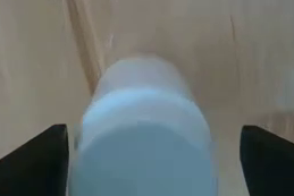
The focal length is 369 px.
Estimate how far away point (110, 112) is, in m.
0.092
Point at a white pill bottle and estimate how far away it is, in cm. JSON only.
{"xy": [142, 158], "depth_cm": 8.4}
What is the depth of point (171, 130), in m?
0.083
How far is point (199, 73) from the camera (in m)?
0.151
